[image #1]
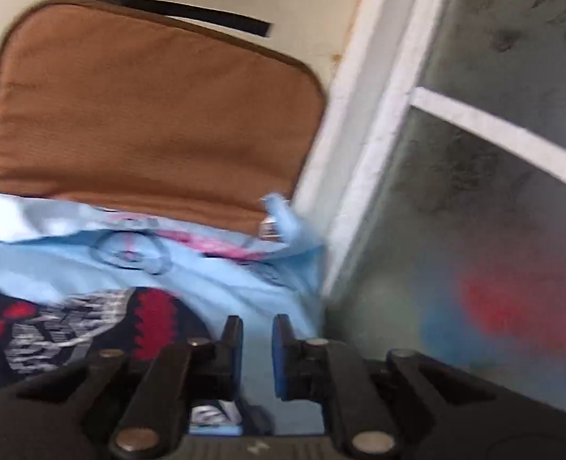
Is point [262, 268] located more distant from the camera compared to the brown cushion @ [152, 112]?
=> yes
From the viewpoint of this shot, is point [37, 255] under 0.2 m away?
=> no
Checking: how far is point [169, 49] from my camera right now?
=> 0.342 m
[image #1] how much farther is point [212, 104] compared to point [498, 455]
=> 0.332 m
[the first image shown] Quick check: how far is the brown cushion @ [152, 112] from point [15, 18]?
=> 0.179 m
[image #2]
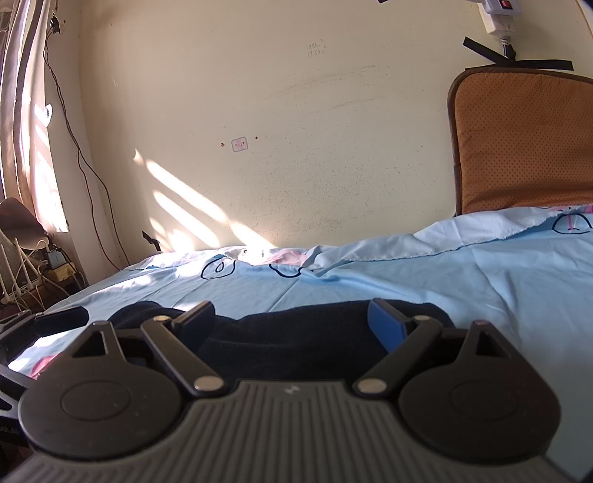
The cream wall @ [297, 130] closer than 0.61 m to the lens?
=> yes
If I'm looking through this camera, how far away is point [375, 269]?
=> 0.387 m
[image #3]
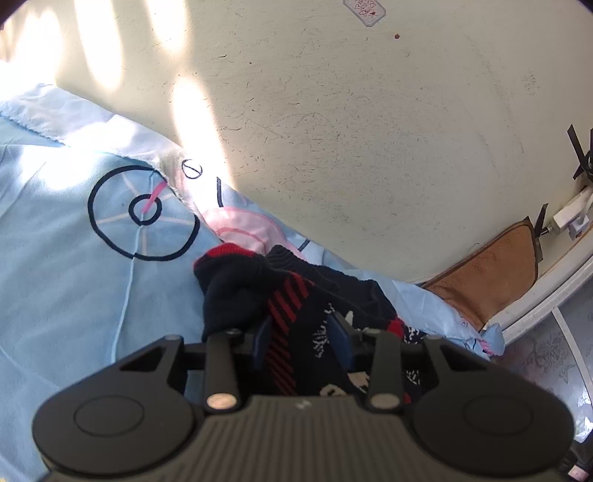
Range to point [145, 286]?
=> 0.131 m
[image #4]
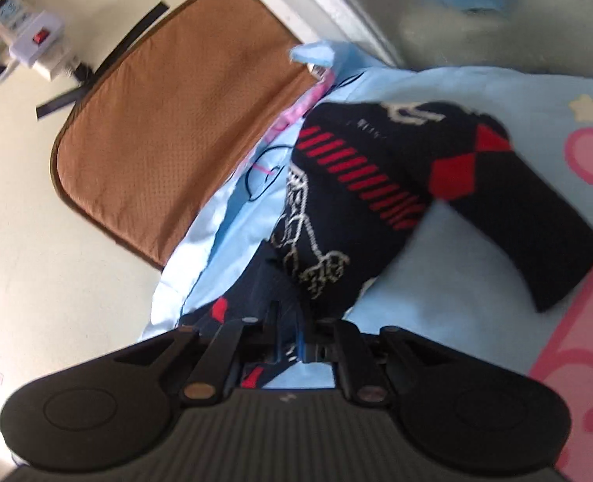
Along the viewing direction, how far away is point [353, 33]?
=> 0.306 m
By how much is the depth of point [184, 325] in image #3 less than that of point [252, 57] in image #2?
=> 0.240 m
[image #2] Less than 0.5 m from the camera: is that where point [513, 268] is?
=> yes
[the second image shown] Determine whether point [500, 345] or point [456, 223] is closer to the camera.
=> point [500, 345]
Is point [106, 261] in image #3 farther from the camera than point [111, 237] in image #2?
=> no
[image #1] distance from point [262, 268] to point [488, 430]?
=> 0.400 m
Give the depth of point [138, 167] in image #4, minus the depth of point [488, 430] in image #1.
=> 0.216 m
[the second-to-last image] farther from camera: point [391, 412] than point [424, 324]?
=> no
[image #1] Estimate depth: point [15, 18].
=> 0.275 m
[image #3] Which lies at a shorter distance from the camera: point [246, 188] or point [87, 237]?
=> point [87, 237]
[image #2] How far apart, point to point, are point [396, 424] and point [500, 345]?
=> 0.051 m
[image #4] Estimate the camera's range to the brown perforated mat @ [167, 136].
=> 0.278 m
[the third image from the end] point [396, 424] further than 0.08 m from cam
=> no
